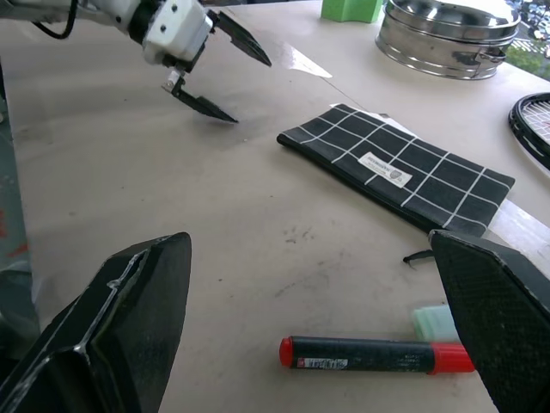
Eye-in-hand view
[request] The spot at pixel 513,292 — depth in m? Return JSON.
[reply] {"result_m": 0.066}
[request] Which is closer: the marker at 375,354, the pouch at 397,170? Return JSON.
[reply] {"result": "marker"}
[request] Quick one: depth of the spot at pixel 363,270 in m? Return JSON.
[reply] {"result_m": 0.251}
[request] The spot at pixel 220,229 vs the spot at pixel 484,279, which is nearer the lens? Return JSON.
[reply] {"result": "spot at pixel 484,279"}
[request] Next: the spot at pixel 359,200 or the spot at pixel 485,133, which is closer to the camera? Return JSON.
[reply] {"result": "spot at pixel 359,200"}
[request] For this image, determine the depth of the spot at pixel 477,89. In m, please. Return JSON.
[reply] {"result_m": 0.518}
